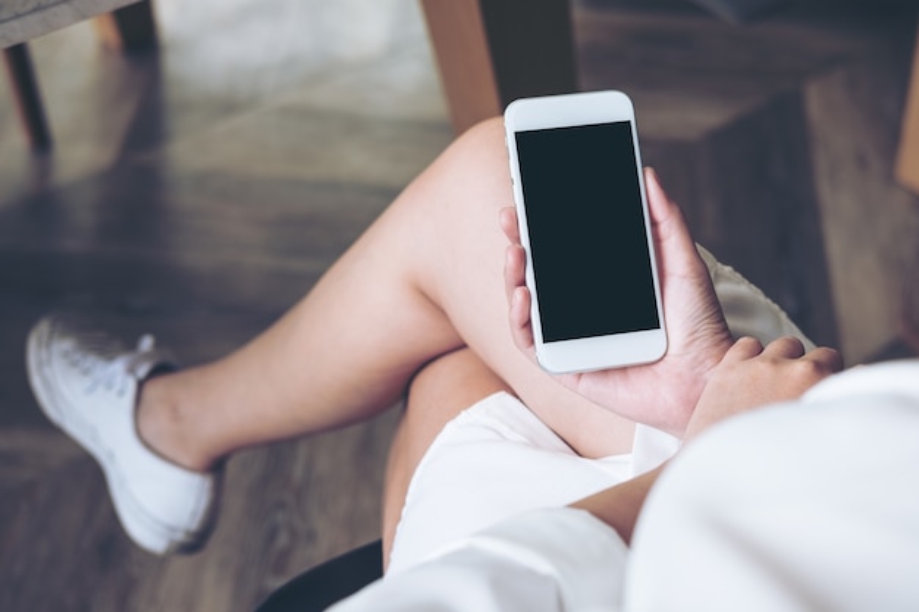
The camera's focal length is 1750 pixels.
- how far is the spot at pixel column 523, row 190 from the white sneaker @ column 112, row 435 in real life
- Estimated: 17 in.
- Roughly how far is the spot at pixel column 454, row 256 from the white smartphone @ column 585, row 232 in the actual scene?
- Roughly 3 in.
- Could you check which is nearer to the camera, the white smartphone @ column 585, row 232 or the white sneaker @ column 112, row 435?
- Going with the white smartphone.
- Going by depth from the camera, is the spot at pixel column 523, row 190 the nearer one relative to the spot at pixel column 811, row 200? (Y/N)
- Y
